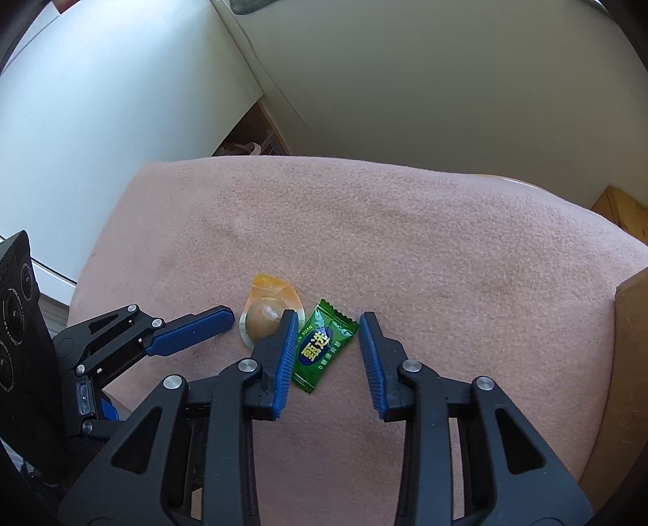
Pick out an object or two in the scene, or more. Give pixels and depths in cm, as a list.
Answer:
- green wrapped candy [322,348]: 12.1 cm

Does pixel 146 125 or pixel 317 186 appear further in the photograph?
pixel 146 125

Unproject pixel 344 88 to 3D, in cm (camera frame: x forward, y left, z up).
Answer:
(46.5, -3.9, 37.1)

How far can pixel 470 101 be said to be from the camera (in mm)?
369

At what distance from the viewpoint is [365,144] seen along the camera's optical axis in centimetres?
60.9

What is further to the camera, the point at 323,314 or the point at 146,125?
the point at 146,125

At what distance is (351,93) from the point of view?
1.549 feet

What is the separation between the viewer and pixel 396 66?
1.213ft

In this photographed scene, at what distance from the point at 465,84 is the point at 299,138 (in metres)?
0.48

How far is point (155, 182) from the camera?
267 mm

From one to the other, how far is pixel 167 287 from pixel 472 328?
21.7 centimetres

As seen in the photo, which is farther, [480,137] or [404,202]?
[480,137]

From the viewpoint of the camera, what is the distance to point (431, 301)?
0.12 m

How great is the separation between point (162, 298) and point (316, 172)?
0.16m

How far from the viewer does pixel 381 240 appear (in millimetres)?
140

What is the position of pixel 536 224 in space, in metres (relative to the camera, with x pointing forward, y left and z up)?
(0.111, -0.127, 0.019)

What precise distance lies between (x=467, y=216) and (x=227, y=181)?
0.635 ft

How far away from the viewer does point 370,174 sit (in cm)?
16.3
